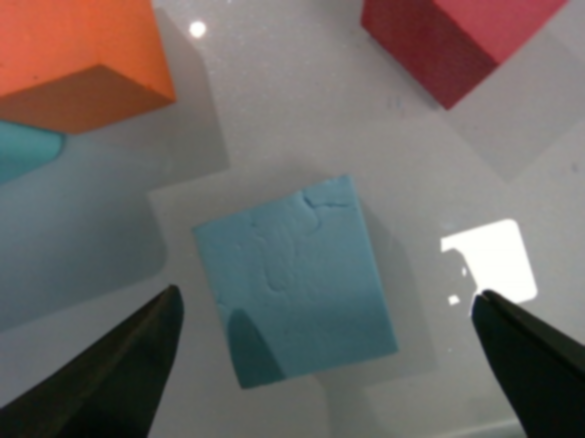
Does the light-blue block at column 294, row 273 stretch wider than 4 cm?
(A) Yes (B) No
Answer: A
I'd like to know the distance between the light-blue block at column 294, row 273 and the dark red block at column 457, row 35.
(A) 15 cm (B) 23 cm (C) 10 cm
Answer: C
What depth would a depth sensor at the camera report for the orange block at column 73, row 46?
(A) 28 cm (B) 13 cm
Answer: B
